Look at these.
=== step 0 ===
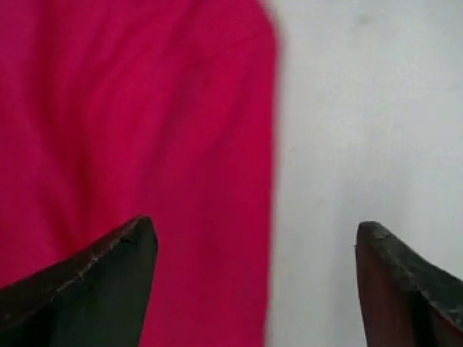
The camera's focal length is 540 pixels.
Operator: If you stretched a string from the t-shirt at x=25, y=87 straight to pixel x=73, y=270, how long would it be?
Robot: Roughly 22.5 centimetres.
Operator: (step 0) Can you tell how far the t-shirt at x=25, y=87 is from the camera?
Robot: Roughly 30.6 centimetres.
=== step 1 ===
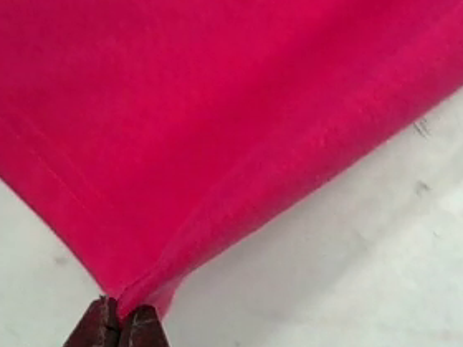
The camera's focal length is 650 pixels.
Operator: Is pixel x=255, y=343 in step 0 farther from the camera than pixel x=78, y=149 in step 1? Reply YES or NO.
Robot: YES.
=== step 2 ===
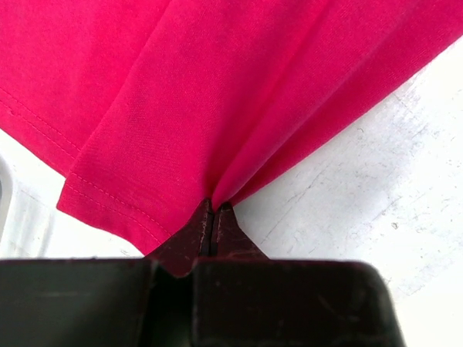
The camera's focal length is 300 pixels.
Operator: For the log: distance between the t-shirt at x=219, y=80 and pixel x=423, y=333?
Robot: Roughly 15.6 centimetres.
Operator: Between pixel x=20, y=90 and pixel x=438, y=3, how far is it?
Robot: Roughly 17.6 centimetres.
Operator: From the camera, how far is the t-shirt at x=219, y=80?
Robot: Roughly 11.7 centimetres.
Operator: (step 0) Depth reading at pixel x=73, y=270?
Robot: Roughly 10.8 centimetres.
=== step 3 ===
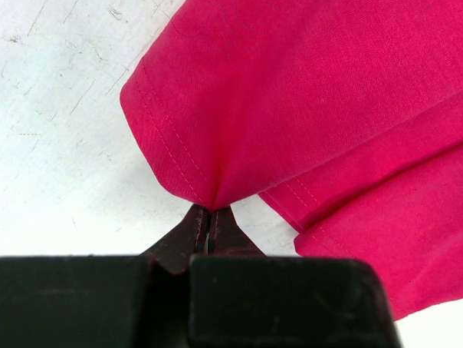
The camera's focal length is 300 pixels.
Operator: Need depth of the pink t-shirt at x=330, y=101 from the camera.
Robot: Roughly 11.8 centimetres.
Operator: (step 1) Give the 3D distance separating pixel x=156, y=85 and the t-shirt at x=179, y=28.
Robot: Roughly 1.8 centimetres.
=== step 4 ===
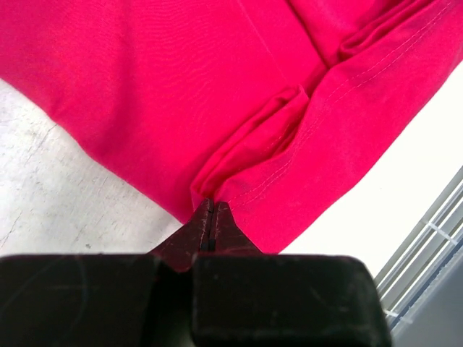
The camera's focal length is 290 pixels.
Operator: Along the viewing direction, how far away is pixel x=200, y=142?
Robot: Roughly 16.4 centimetres.
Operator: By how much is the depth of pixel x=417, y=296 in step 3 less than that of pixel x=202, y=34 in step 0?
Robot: 10.3 centimetres.
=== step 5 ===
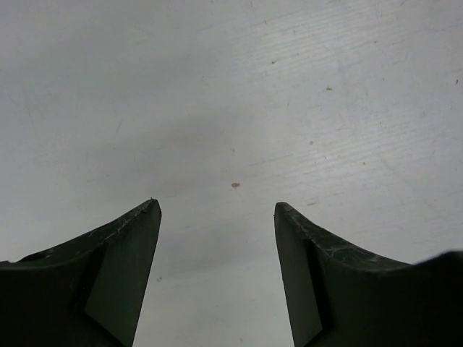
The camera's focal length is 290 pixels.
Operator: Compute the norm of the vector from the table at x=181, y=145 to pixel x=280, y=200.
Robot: Roughly 9.7 centimetres.
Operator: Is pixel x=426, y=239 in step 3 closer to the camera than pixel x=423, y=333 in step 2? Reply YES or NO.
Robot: NO.
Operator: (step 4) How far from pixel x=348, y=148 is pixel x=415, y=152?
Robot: Roughly 9.1 centimetres.
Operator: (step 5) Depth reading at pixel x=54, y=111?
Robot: Roughly 23.3 centimetres.
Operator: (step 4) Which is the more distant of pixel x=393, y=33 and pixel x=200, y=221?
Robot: Pixel x=393, y=33.
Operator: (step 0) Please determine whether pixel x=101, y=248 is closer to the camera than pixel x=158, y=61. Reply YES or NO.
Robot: YES.
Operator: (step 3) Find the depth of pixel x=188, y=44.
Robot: Roughly 12.2 centimetres.
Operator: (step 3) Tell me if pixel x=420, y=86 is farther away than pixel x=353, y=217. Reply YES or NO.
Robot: NO.
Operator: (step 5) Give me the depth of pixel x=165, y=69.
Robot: Roughly 22.0 centimetres.
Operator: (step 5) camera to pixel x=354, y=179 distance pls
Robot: Roughly 23.7 centimetres.
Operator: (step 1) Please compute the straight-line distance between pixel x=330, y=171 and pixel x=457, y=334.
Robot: Roughly 7.1 centimetres.
